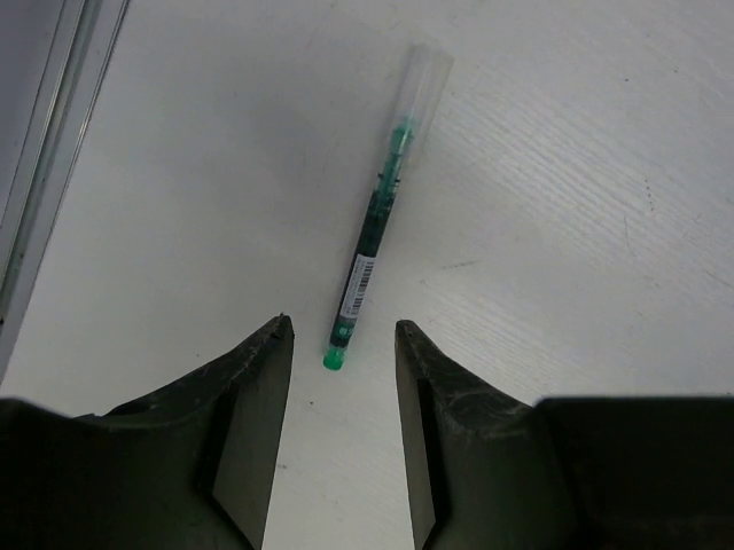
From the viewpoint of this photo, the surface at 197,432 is 6.4 cm away.
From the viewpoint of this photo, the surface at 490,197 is 18.3 cm away.
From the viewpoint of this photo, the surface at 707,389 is 19.8 cm away.
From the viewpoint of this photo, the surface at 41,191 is 20.8 cm away.
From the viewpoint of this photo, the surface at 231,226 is 20.1 cm away.
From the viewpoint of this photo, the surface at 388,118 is 17.8 cm away.
